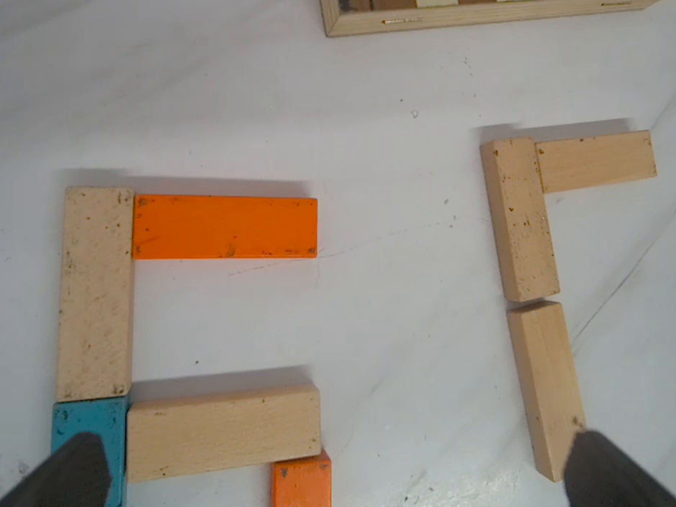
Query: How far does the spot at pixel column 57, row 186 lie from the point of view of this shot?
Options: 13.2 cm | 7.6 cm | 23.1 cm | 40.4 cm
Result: 23.1 cm
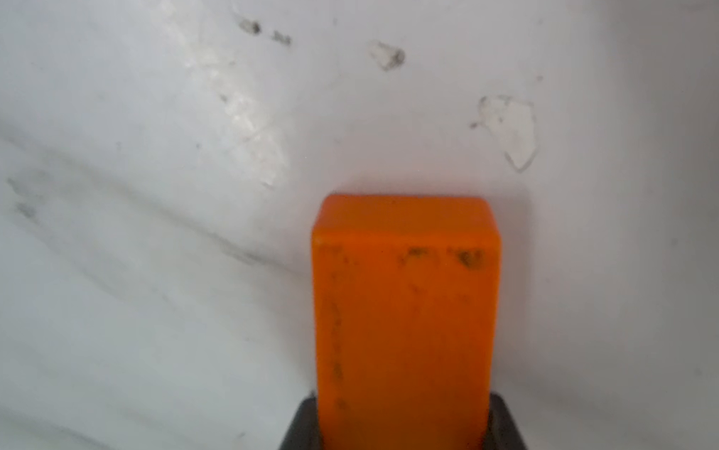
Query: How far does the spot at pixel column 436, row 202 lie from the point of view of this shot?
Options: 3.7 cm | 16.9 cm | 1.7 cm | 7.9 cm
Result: 7.9 cm
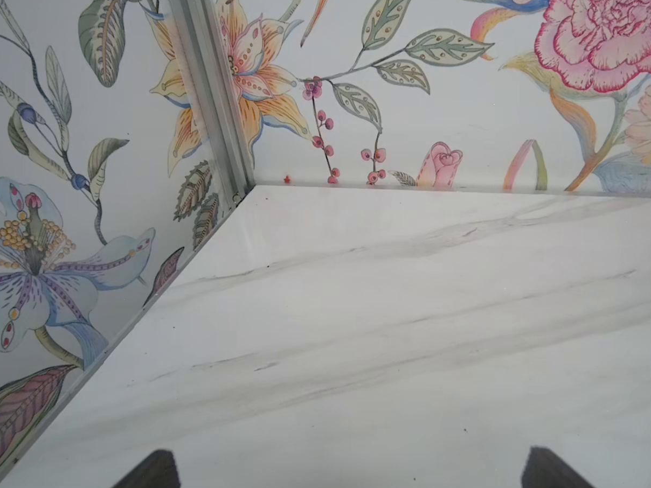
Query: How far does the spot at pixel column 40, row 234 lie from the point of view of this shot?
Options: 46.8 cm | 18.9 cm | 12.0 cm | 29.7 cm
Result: 29.7 cm
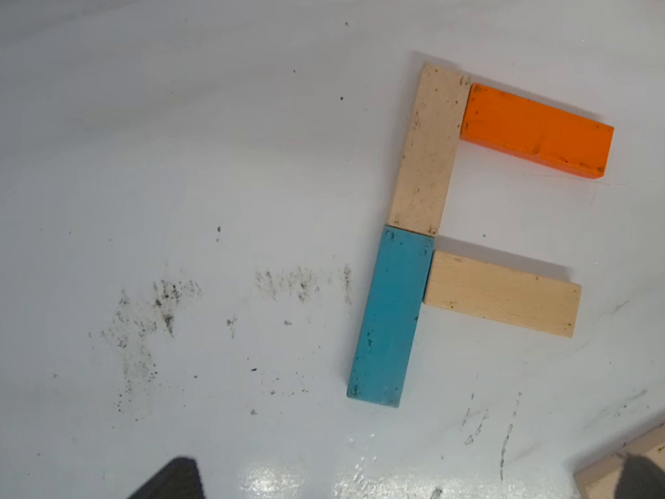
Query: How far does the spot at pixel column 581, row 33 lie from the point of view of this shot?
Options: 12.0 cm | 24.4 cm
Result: 24.4 cm
